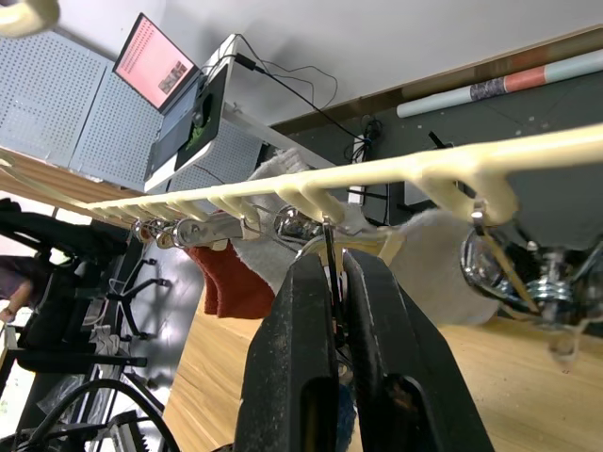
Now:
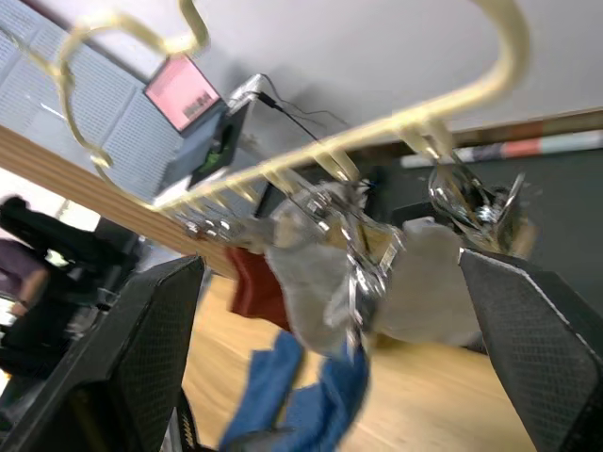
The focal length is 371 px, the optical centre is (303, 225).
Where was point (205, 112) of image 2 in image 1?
[182, 84]
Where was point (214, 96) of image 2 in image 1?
[189, 65]
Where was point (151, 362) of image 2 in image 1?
on the gripper
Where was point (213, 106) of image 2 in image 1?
[189, 77]
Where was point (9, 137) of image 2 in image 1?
out of view
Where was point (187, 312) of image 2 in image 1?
on the gripper
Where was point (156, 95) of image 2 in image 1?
[127, 72]
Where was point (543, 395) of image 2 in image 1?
on the gripper
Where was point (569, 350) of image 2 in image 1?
on the gripper
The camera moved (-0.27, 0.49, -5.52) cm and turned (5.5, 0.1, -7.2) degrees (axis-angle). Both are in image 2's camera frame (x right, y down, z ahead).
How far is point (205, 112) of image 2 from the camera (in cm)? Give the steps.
In image 1: (182, 84)
Lens distortion: small
Corrected for the turn = (182, 84) rotated by (-5.5, -0.1, 7.2) degrees = (201, 110)
Parallax in x = 201 - 205 = -4 px, too small to triangulate
Estimated depth ≈ 144.8 cm
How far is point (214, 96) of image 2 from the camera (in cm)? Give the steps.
In image 1: (189, 65)
Lens distortion: small
Corrected for the turn = (189, 65) rotated by (-5.5, -0.1, 7.2) degrees = (211, 93)
Parallax in x = 211 - 214 = -3 px, too small to triangulate
Estimated depth ≈ 140.3 cm
